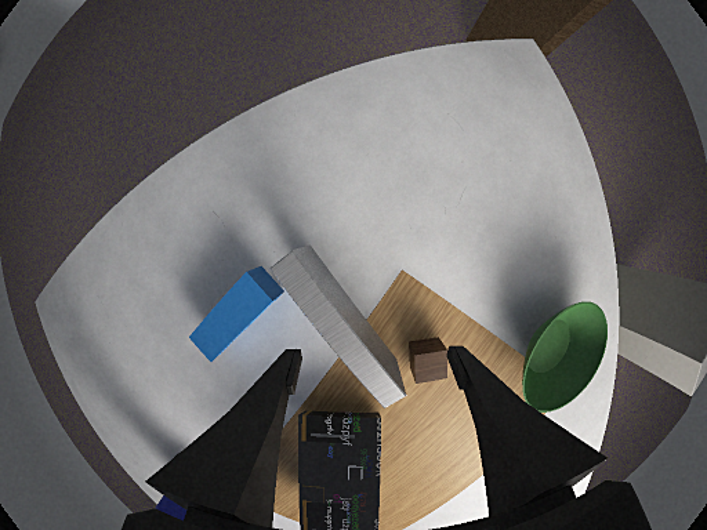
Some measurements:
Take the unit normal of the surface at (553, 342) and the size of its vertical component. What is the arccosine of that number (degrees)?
0 deg
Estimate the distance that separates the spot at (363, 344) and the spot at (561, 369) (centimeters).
21cm
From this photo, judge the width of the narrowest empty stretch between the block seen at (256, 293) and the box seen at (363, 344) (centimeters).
2cm
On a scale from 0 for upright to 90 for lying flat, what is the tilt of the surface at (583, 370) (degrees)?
34 deg
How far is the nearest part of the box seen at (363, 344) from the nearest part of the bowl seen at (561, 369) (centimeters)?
9cm
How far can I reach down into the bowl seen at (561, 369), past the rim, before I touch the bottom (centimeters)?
3cm
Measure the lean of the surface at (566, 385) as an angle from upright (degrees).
35 deg
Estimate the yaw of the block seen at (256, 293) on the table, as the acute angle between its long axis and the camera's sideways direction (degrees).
42 deg
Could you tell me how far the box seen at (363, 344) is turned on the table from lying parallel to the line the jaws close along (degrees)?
54 deg
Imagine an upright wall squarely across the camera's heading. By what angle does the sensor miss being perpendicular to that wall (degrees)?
8 deg
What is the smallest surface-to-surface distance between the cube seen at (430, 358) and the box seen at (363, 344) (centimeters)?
1cm
